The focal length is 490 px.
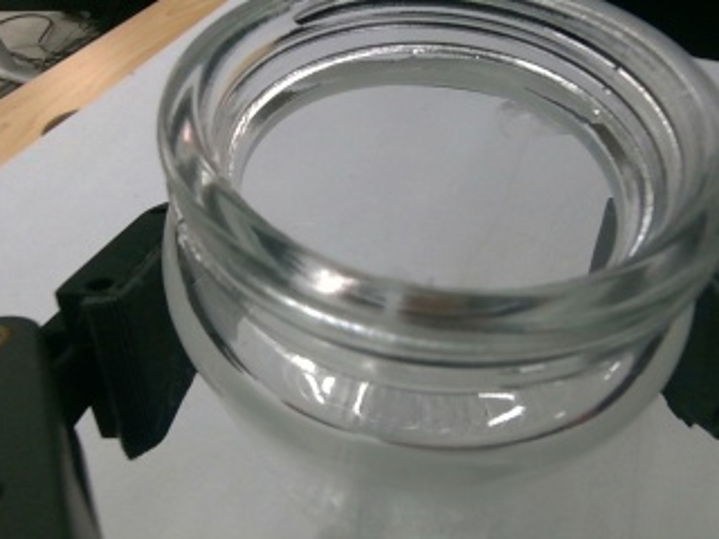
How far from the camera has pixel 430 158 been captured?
0.892 ft

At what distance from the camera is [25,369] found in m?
0.062

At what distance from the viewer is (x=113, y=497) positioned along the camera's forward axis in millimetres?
193

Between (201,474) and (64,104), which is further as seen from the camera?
(64,104)

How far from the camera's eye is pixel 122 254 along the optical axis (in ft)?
0.264

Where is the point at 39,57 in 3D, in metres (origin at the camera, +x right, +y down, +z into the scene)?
(-1.076, -0.715, 1.676)

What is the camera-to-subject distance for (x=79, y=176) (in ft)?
1.031

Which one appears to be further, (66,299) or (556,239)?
(556,239)

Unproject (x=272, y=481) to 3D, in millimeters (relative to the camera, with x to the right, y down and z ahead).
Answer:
(-34, 84, 195)

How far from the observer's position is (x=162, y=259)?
82mm

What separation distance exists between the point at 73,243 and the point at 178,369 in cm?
23.4

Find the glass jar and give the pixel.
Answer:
(443, 225)

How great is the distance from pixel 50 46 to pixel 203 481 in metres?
2.024

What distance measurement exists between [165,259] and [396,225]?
170mm

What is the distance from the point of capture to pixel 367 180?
263 millimetres

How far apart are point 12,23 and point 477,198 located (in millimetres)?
2249

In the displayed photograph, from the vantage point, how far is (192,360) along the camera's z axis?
89 mm

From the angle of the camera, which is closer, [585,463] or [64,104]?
[585,463]
